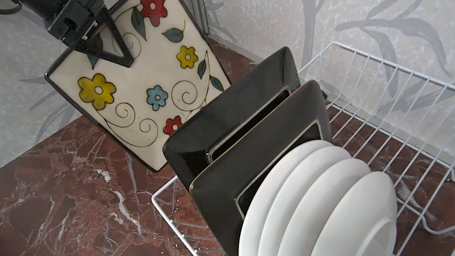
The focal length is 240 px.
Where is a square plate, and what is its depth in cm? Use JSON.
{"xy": [225, 187], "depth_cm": 23.8}
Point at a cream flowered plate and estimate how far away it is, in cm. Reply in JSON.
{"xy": [139, 100], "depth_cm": 38.8}
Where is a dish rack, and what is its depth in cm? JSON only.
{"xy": [421, 128], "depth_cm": 47.3}
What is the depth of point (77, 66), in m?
0.328
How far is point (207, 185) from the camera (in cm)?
23.2
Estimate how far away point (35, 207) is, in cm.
49.6
